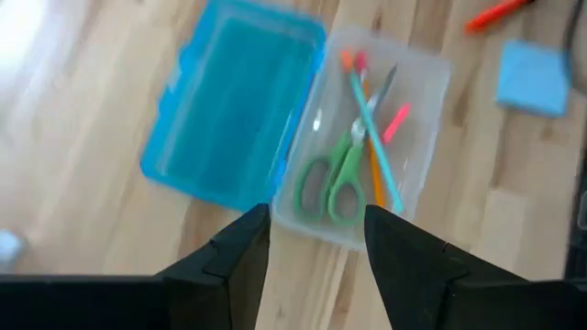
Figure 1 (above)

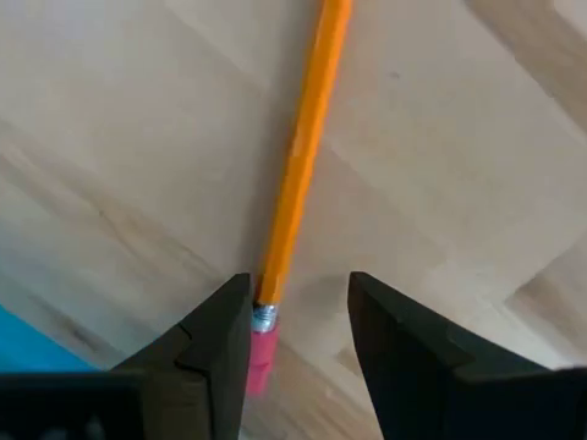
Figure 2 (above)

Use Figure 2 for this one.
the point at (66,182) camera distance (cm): 10.3
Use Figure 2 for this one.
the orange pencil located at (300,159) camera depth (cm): 9.7
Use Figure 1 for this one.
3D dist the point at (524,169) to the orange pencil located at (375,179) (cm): 17.3
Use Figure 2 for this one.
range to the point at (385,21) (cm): 9.3
